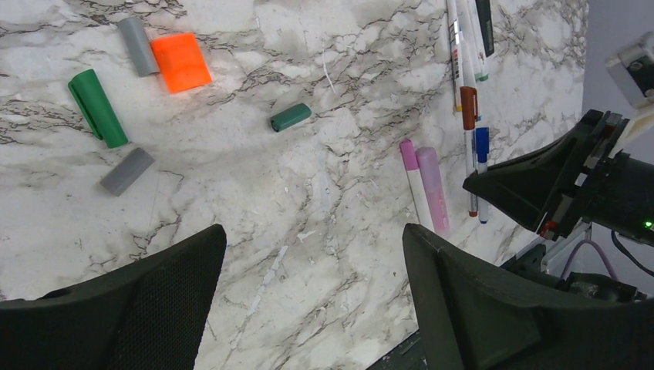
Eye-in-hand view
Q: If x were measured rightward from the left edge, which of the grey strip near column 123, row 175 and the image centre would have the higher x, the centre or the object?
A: The centre.
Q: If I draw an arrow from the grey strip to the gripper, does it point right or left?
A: Right.
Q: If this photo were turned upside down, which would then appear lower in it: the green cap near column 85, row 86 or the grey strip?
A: The green cap.
